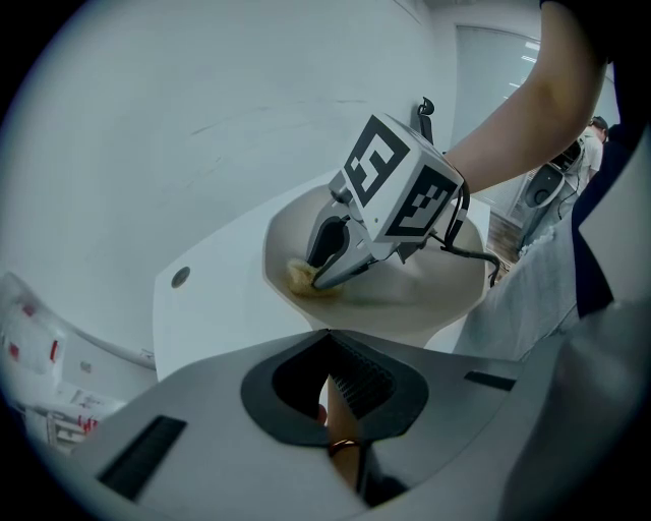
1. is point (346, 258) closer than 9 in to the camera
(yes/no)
Yes
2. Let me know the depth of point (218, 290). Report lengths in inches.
10.9 in
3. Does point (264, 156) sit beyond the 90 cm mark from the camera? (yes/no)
No
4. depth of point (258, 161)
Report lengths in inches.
22.5 in
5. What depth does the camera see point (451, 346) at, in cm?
16.9 cm
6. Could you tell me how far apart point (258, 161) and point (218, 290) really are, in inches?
22.6 in
